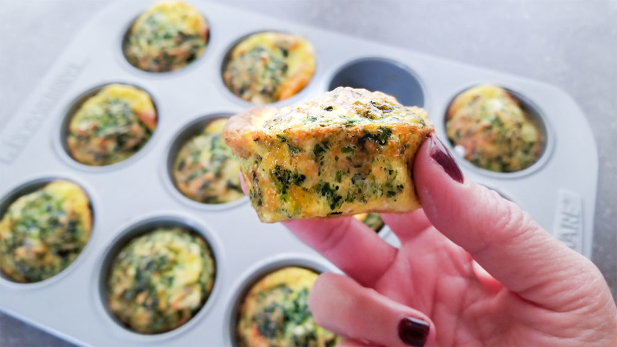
the muffin tin well @ (141, 231) broader than 4cm
Write 1 for yes and 0 for no. -> 1
Compared to 10cm, is the spinach egg cup @ (160, 279) wider? Write 1 for yes and 0 for no. -> 0
What depth would a depth sensor at the camera report for the muffin tin well @ (141, 231)? Reply in plain English. -> Close to 31.3cm.
Quick one: depth of the baked egg muffin @ (329, 155)? Reply in plain English. -> About 18.4cm.
